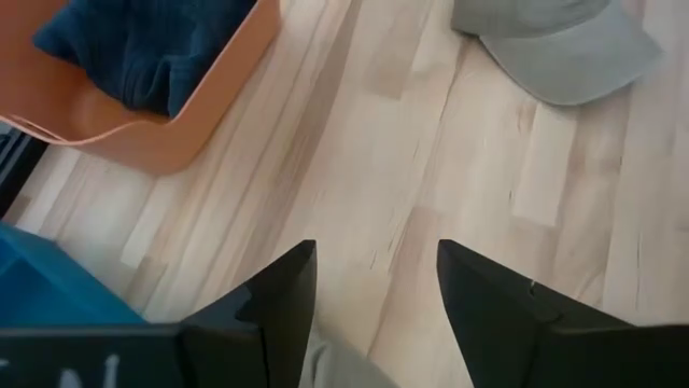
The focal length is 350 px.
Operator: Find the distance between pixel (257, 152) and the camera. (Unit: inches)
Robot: I'd estimate 14.3 in.
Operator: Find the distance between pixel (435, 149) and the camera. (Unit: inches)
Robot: I'd estimate 14.1 in.
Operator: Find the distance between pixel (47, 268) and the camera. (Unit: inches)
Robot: I'd estimate 10.6 in.
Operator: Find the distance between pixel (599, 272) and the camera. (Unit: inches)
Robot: I'd estimate 12.6 in.
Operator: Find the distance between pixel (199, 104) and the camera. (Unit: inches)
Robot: I'd estimate 12.6 in.
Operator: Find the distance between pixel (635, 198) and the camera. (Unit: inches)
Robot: I'd estimate 13.4 in.
